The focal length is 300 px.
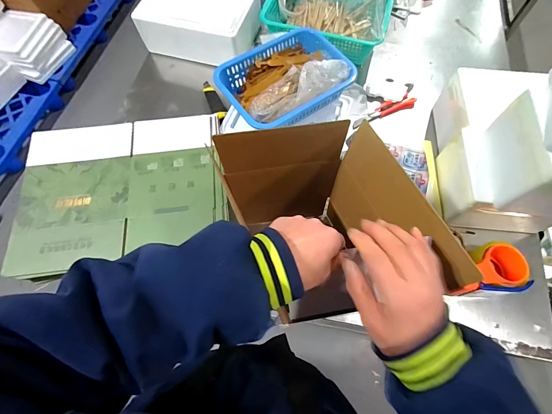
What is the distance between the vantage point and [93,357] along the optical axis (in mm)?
222

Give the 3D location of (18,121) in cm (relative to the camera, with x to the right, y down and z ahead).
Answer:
(-134.0, -45.0, 163.7)

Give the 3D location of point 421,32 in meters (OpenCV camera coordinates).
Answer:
(0.463, -0.553, 0.895)

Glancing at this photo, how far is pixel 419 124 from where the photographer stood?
765 millimetres

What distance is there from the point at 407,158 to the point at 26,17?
2187 mm

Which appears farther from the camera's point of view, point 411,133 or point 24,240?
point 411,133

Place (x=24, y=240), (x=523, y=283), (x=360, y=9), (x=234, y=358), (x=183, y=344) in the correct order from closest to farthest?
(x=183, y=344), (x=234, y=358), (x=523, y=283), (x=24, y=240), (x=360, y=9)

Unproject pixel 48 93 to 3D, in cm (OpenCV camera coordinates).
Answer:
(-124.6, -62.7, 171.0)

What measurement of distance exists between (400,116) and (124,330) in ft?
2.578

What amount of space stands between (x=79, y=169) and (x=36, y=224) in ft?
0.469

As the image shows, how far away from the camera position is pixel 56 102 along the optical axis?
1.758 meters

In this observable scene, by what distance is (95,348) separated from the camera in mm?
224

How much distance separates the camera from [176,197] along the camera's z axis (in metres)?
0.655

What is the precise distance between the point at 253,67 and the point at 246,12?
0.177 meters

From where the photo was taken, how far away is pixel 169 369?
237mm

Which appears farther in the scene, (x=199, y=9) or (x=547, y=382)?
(x=547, y=382)

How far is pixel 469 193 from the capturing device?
0.555 m

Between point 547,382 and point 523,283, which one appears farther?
point 547,382

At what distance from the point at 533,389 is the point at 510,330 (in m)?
0.767

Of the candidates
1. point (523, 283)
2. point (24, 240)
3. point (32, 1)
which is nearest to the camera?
point (523, 283)

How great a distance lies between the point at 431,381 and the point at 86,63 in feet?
7.721

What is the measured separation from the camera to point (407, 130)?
759 millimetres

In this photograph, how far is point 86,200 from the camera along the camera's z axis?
665 millimetres
